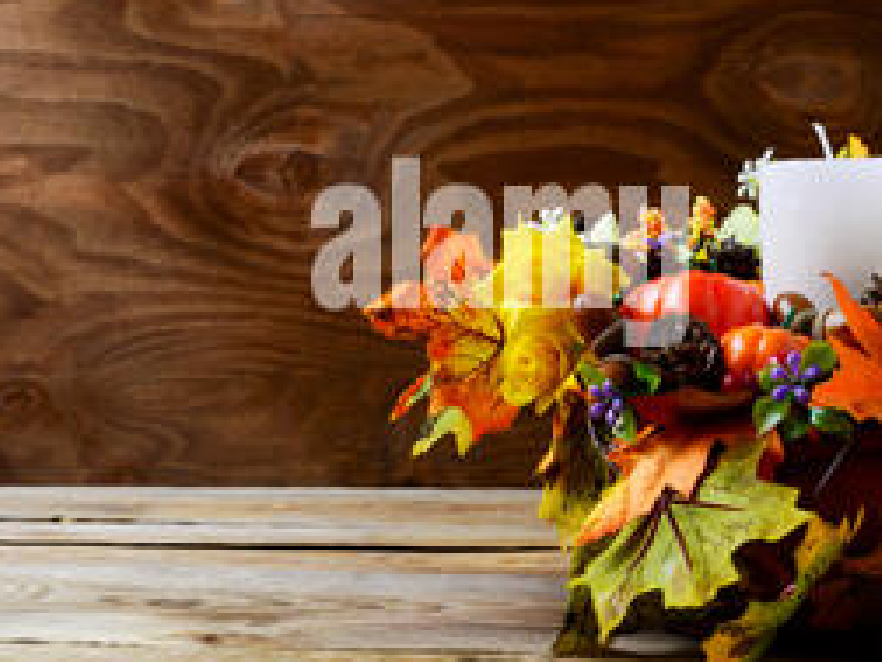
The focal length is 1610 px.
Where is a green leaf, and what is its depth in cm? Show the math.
Location: (691, 541)
Edges: (596, 604), (778, 485)
Size in the image = √((778 - 596)² + (604 - 485)²) = 217 px
Real size ≈ 9.5 cm
Depth = focal length × real size / size in the image = 1610 × 9.5 / 217 = 70.5 cm
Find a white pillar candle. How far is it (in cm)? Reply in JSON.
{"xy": [831, 222], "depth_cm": 78.4}
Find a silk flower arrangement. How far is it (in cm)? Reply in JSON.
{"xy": [817, 411], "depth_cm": 70.3}
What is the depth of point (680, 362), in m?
0.726
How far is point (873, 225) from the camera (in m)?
0.779
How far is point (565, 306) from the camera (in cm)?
78.9
